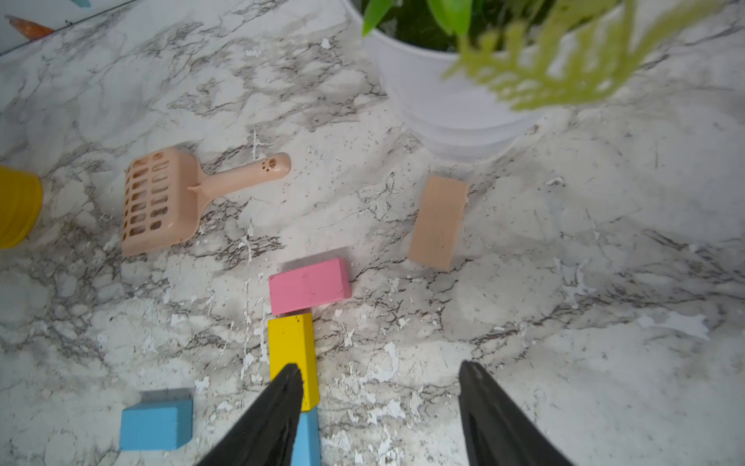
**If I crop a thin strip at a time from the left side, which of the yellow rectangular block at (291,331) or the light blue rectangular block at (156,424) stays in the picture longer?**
The yellow rectangular block

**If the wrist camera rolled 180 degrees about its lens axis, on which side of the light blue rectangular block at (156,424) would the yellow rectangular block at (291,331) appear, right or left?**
Left

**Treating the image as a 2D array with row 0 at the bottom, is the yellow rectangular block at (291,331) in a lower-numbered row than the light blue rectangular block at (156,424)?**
No

